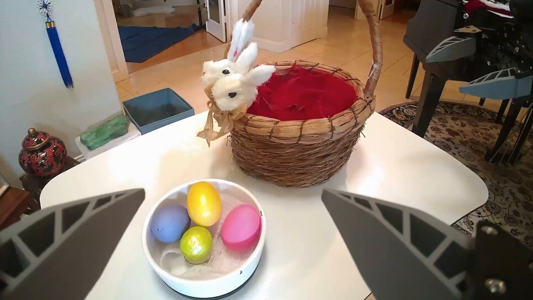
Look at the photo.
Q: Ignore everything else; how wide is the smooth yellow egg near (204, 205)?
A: To fit around the smooth yellow egg near (204, 205), the fingers should spread 3.9 cm.
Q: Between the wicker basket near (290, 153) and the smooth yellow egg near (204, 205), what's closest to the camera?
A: When the wicker basket near (290, 153) and the smooth yellow egg near (204, 205) are compared by distance to the camera, the closer is the smooth yellow egg.
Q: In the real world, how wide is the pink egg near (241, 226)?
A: The real width of the pink egg near (241, 226) is roughly 4.1 cm.
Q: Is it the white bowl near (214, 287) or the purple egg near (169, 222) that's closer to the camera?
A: Comparing the white bowl near (214, 287) with the purple egg near (169, 222), the nearer to the camera is the white bowl.
